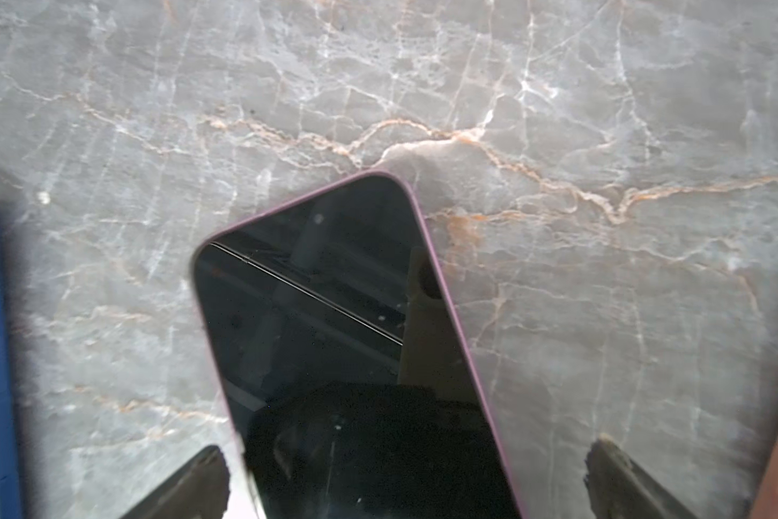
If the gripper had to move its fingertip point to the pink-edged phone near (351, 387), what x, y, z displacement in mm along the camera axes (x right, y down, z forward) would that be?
-14, -16, 9
